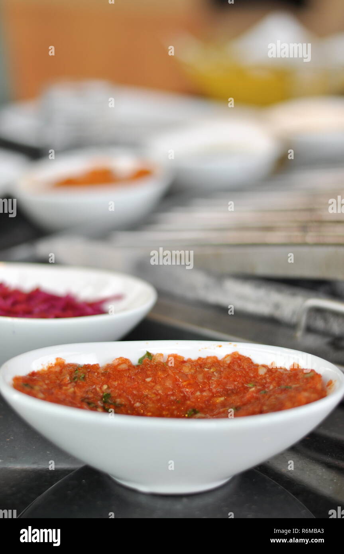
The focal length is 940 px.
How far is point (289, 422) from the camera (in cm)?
37.2
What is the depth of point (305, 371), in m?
0.416
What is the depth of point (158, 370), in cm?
42.0
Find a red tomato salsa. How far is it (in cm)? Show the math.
Position in the image: (175, 387)
Edges: (13, 385), (325, 389)
Span in the image = √((325 - 13)² + (389 - 385)²) = 312 px
Physical span ≈ 13.8 cm
Distance from the camera = focal length · physical span / span in the image = 940 · 13.8 / 312 = 41.6 cm
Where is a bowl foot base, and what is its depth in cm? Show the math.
Position in the image: (170, 487)
Edges: (111, 476), (227, 482)
Span in the image = √((227 - 111)² + (482 - 476)²) = 116 px
Physical span ≈ 4.9 cm
Distance from the camera = focal length · physical span / span in the image = 940 · 4.9 / 116 = 39.7 cm
